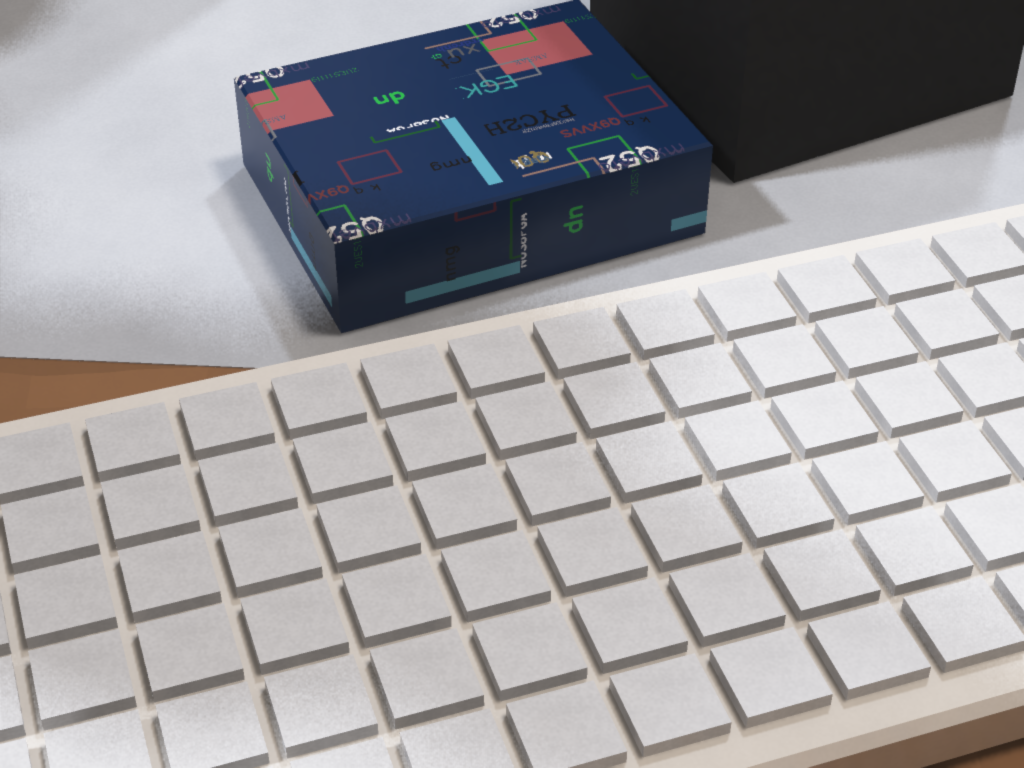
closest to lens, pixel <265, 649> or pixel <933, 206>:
Pixel <265, 649>.
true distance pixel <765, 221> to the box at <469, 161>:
77 mm.
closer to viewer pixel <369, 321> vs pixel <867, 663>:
Pixel <867, 663>.
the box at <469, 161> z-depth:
422 mm.
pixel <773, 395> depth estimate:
382 mm.
